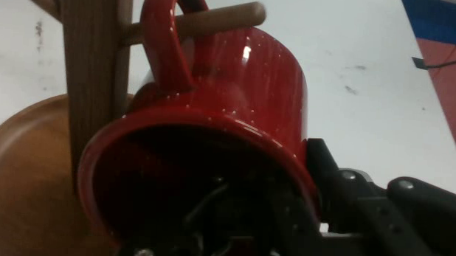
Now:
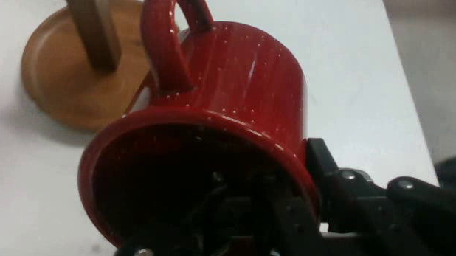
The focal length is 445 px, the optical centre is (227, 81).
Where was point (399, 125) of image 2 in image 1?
out of view
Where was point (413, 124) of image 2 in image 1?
out of view
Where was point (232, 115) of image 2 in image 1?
moved
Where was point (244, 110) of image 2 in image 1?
moved
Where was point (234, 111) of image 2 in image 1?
moved
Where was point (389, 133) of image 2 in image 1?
out of view
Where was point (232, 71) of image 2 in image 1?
moved
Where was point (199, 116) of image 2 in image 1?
moved
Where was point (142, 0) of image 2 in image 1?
hidden
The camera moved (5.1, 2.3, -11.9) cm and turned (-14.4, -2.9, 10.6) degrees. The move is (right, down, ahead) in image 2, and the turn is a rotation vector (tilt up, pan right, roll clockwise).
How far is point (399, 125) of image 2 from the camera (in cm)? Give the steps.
Same point in image 1: out of view, so can't triangulate
Estimated depth ≈ 41.7 cm
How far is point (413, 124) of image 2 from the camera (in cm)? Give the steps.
Same point in image 1: out of view, so can't triangulate
Estimated depth ≈ 41.8 cm
